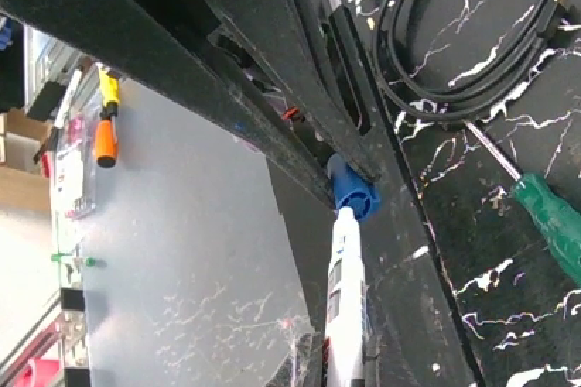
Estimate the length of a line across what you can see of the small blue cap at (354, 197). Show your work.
True size ≈ 2.1 cm
Edge pixels: (326, 170), (371, 213)
Apparent size = √((371 - 326)² + (213 - 170)²) = 62 px
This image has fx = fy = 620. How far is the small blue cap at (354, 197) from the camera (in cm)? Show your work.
Depth = focal length × true size / apparent size = 620 × 2.1 / 62 = 21.0 cm
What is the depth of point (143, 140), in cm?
72.0
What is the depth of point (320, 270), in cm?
47.0
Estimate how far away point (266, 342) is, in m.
0.50
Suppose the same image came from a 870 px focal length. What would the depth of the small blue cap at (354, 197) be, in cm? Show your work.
Depth = focal length × true size / apparent size = 870 × 2.1 / 62 = 29.5 cm
